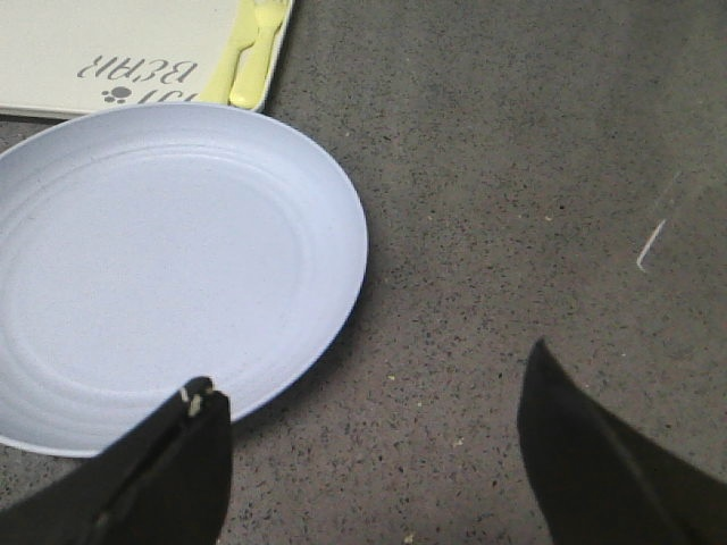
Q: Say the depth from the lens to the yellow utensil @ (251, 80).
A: 408 mm
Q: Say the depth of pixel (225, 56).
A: 430 mm
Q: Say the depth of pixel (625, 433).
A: 86 mm
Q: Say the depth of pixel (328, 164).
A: 326 mm
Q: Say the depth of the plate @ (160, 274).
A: 308 mm
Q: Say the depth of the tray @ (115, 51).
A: 434 mm
